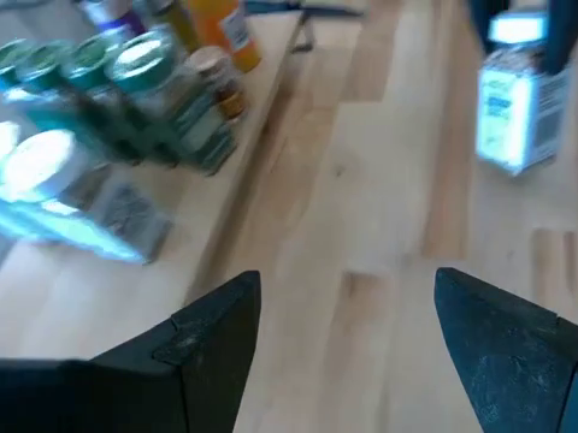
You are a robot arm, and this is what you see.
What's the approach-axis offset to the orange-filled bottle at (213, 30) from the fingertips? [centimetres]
About 28.7 centimetres

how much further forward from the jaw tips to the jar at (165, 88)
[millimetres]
About 177 millimetres

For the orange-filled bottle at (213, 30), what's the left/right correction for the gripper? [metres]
0.096 metres left

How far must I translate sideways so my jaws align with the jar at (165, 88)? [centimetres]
10.6 centimetres left

